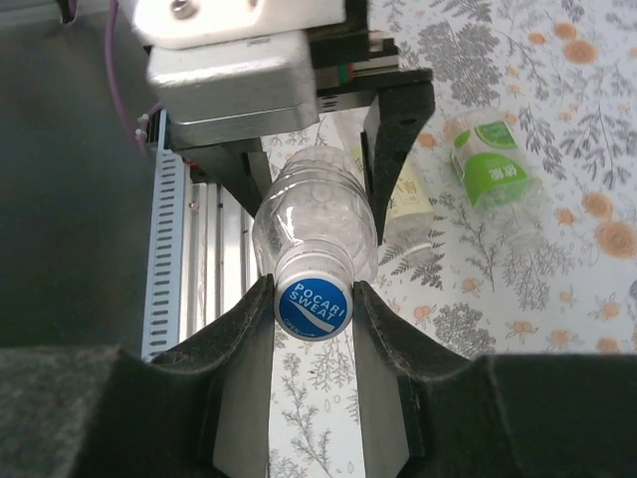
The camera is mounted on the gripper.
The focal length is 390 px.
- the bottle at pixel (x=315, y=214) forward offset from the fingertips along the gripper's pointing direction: 1.5 inches
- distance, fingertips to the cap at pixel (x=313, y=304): 0.4 inches
